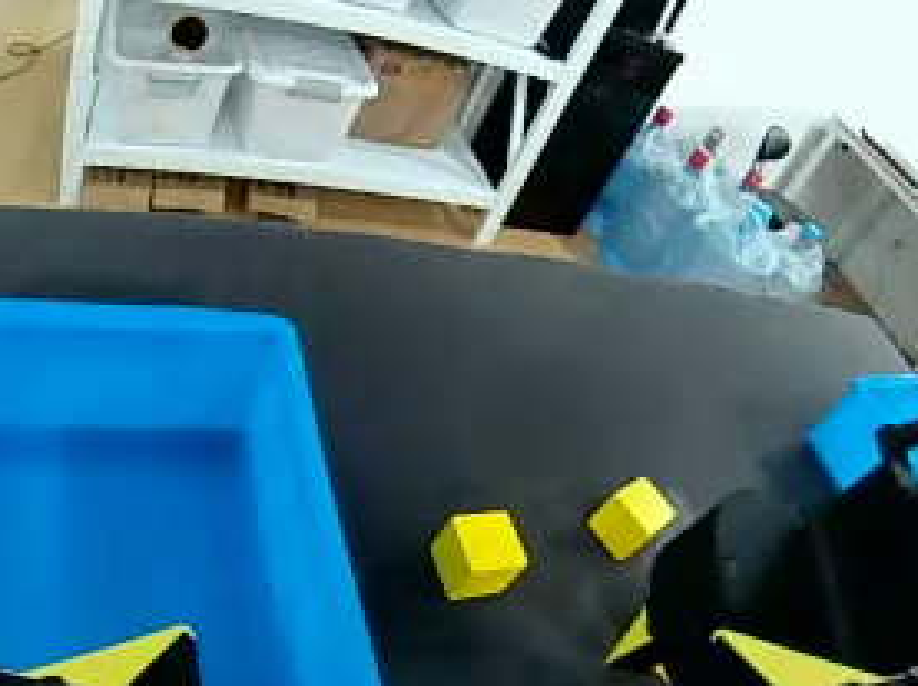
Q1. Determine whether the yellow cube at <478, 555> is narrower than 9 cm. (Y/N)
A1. Y.

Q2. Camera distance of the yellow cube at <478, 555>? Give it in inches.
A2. 12.1 in.

